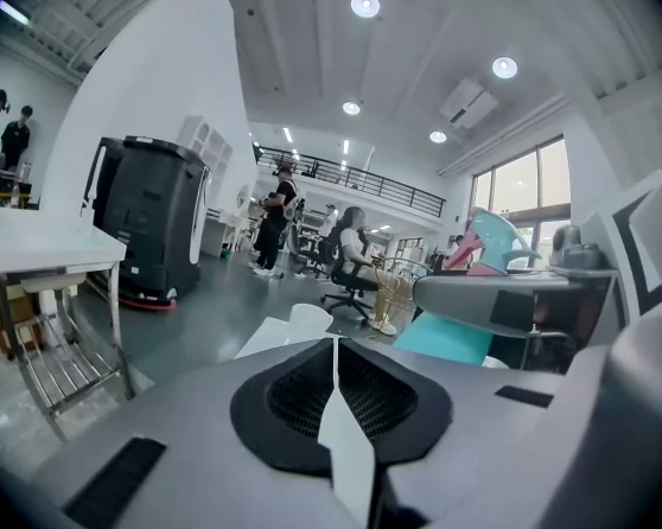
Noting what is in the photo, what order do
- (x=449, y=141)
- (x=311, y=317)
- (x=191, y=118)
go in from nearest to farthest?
(x=311, y=317) → (x=191, y=118) → (x=449, y=141)

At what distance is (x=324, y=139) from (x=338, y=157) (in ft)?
2.828

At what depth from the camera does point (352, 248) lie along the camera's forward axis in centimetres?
171.6

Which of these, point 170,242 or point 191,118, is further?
point 191,118

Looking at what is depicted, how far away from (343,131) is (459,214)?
4.787 metres

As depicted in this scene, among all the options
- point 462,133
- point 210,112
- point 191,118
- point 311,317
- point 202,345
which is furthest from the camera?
point 462,133

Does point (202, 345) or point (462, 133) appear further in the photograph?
point (462, 133)

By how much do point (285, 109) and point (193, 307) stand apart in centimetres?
679.4

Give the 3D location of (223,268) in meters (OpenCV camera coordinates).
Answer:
(-1.404, 0.071, 2.156)

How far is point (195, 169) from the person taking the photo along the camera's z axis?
89.6 centimetres

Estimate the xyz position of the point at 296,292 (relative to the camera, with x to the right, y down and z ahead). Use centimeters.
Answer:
(-43.6, 35.2, 221.5)

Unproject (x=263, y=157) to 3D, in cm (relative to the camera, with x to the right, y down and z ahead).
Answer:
(-244.2, -383.5, 558.6)

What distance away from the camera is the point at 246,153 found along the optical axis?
310.8cm

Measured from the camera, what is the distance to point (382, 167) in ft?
19.038

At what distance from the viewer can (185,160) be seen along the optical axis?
2.619 feet

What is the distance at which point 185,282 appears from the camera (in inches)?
43.99

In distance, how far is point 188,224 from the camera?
1.019 metres

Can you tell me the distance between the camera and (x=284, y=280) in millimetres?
2567

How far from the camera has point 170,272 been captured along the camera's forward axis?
0.903 m

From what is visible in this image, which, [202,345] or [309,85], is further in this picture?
[309,85]

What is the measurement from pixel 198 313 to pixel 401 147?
22.504 ft

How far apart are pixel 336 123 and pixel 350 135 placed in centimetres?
63.8

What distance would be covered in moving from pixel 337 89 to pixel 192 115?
475.7 centimetres
